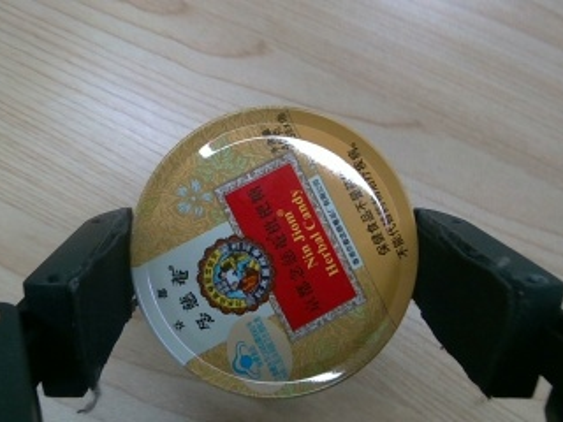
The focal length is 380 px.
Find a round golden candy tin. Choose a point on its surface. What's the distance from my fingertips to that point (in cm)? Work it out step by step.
Where the fingertips would meet: pixel (270, 233), depth ≈ 11.2 cm
Round golden candy tin: pixel (275, 232), depth ≈ 8.4 cm
Forward = object depth - fingertip depth = 8.4 - 11.2 = -2.8 cm
Right of the fingertips ≈ -0.1 cm
Down from the fingertips ≈ -0.2 cm
Total distance = sqrt(forward^2 + right^2 + down^2) = sqrt((-2.8)^2 + (-0.1)^2 + (-0.2)^2) = 2.8 cm
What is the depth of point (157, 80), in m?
0.137
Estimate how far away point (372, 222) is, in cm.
8.3
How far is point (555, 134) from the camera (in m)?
0.144
